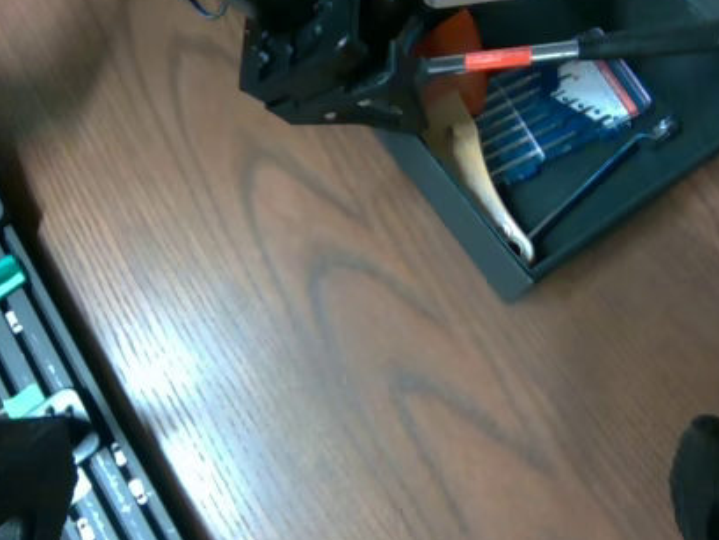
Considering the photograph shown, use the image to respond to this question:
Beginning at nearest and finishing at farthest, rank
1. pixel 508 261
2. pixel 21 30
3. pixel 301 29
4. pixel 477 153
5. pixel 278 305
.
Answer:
1. pixel 301 29
2. pixel 508 261
3. pixel 477 153
4. pixel 278 305
5. pixel 21 30

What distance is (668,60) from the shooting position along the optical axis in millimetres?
373

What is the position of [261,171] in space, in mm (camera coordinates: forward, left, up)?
(412, 72, 72)

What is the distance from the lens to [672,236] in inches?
15.32

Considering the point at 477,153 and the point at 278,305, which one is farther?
the point at 278,305

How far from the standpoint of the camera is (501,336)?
37.9 centimetres

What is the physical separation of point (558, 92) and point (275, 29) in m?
0.230

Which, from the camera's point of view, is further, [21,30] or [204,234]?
[21,30]

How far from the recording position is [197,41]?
0.438 m

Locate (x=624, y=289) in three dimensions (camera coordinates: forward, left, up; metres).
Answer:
(0.383, -0.176, -0.013)

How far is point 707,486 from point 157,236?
0.380 meters

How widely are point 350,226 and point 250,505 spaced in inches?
7.70

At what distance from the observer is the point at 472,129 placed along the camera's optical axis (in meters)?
0.368

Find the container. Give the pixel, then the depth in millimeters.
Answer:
[698,101], 373 millimeters

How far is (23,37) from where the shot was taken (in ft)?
1.464

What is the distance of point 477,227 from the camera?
329 millimetres

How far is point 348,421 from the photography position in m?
0.372

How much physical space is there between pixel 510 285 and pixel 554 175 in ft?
0.330
